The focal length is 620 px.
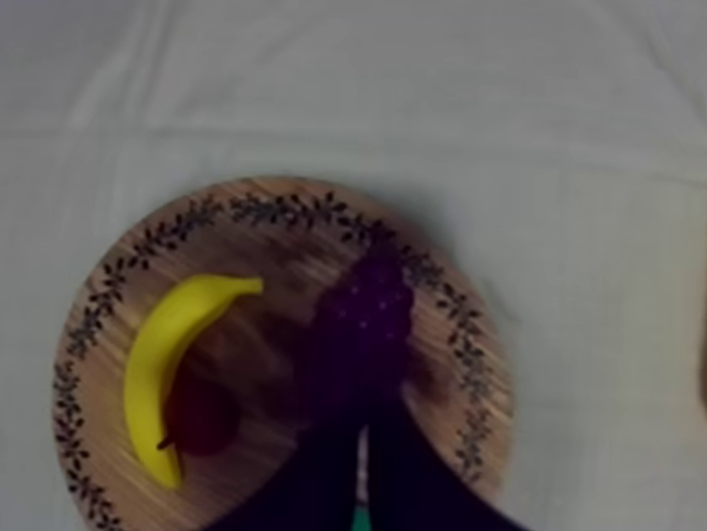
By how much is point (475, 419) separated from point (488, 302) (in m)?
0.075

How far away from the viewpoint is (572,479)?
366mm

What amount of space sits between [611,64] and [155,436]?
1.322 feet

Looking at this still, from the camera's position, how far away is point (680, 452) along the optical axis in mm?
365

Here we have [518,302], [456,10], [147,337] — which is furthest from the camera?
[456,10]

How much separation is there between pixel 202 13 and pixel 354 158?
166mm

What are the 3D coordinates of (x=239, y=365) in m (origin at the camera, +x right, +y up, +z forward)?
(-0.073, -0.064, 0.386)

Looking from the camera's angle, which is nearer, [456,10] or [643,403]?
[643,403]

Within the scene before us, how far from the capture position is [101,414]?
38.1 cm

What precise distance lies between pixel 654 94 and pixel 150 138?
1.201 feet

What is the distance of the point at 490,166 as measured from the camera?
0.398m

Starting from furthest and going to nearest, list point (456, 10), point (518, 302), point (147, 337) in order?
point (456, 10), point (518, 302), point (147, 337)

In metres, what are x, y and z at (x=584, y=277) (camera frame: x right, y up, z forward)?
(0.152, -0.008, 0.385)

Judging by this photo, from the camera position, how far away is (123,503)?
370 mm

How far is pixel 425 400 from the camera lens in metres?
0.372

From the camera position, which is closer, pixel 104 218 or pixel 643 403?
pixel 643 403

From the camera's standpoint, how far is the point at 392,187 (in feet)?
1.306

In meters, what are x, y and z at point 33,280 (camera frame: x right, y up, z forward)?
(-0.232, -0.011, 0.402)

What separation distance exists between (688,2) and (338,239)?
1.125 ft

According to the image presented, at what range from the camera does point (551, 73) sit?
15.95 inches

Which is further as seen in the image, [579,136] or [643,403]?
[579,136]

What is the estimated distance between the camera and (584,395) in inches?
14.71

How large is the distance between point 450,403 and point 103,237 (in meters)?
0.259
